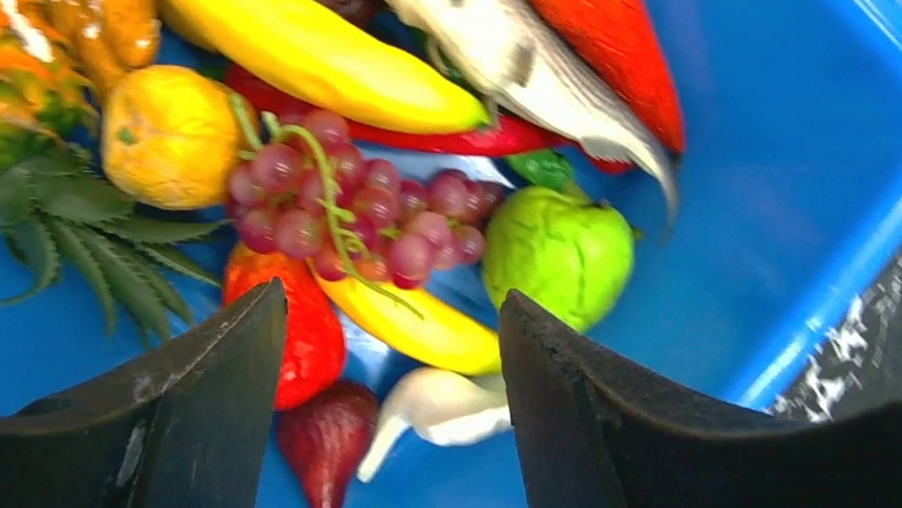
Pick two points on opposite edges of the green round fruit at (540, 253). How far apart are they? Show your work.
Actual size ≈ 6.4 cm
Edge pixels: (485, 237), (628, 279)
Size in the image = √((628 − 485)² + (279 − 237)²) = 149 px
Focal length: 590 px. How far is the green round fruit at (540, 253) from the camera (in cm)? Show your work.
Distance from the camera = focal length × actual size / size in the image = 590 × 6.4 / 149 = 25.3 cm
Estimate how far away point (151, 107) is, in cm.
21.7
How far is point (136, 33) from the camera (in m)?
0.225
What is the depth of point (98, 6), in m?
0.222
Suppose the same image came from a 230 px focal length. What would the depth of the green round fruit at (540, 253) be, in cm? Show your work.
Distance from the camera = focal length × actual size / size in the image = 230 × 6.4 / 149 = 9.9 cm
